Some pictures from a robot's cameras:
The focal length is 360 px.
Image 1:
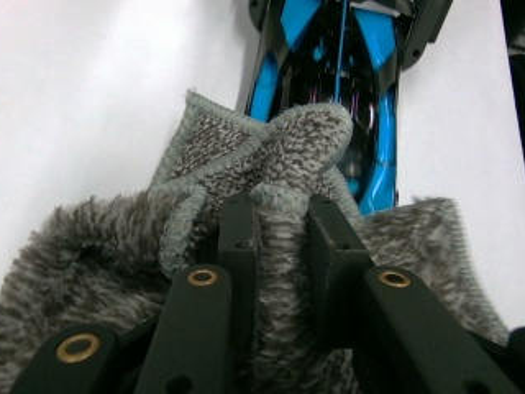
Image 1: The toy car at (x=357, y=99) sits 0.145 m from the camera.
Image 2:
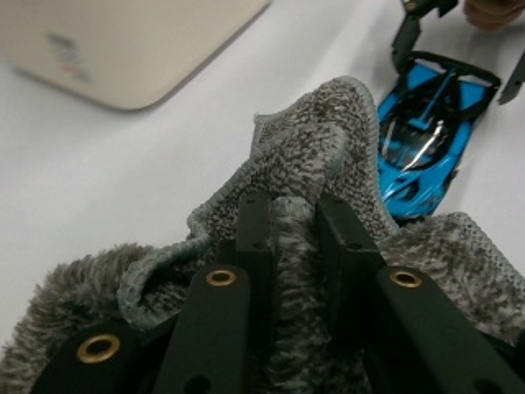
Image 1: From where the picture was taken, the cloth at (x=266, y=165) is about 0.097 m away.
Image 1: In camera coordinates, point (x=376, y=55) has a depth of 0.158 m.
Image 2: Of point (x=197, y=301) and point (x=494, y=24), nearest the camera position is point (x=197, y=301).
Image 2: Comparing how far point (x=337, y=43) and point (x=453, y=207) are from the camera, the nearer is point (x=453, y=207).
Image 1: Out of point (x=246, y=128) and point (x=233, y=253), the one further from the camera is point (x=246, y=128).
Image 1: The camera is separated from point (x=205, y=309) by 0.060 m.
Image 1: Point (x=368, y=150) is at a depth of 0.132 m.
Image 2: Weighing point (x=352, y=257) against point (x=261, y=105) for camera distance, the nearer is point (x=352, y=257).
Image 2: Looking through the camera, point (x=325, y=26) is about 0.356 m away.
